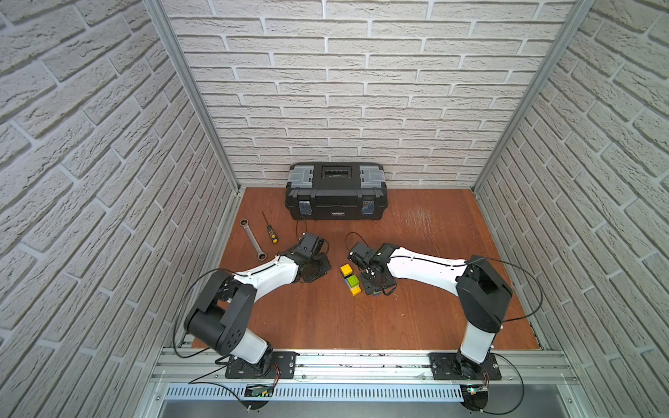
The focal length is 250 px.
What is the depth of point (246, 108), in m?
0.97
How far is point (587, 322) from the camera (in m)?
0.70
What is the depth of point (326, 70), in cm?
85.7
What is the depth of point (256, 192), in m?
1.21
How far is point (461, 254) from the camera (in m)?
1.01
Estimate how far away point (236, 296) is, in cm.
45.5
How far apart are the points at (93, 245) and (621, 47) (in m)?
1.31
